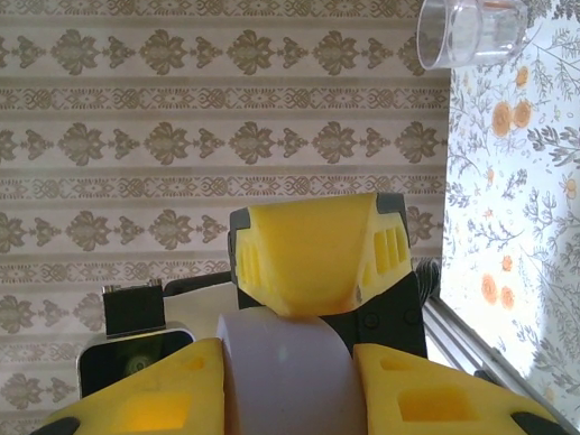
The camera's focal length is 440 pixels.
Input: For this image, is point 19,397 less than 10 in away from the camera? (yes/no)
Output: No
Input: Let me check the distance from point 55,281 to point 81,261. (in inches)
Output: roughly 2.2 in
Input: Let me know the depth of point 73,55. (in inches)
Output: It's 26.1 in away.
Input: Let me know the depth of point 81,261. (in inches)
Output: I'd estimate 28.7 in.
Input: Relative to the camera, is point 577,219 farther off than point 55,281? (yes/no)
Output: No
